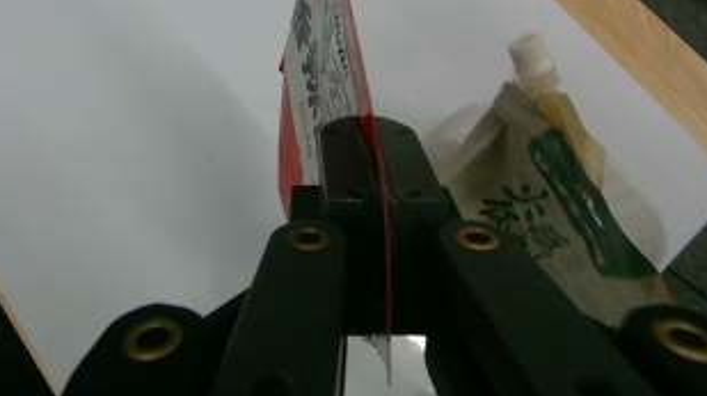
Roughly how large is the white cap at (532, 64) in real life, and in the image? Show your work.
True size ≈ 2.9 cm
Edge pixels: (519, 38), (546, 91)
Size in pixels = √((546 - 519)² + (91 - 38)²) = 59 px
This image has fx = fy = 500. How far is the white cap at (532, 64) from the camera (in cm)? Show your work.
Depth = focal length · true size / size in pixels = 500 · 2.9 / 59 = 24.6 cm
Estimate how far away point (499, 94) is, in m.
0.254
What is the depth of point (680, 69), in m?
0.456
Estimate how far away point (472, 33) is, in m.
0.429
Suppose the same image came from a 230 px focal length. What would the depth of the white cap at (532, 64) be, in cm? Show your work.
Depth = focal length · true size / size in pixels = 230 · 2.9 / 59 = 11.3 cm
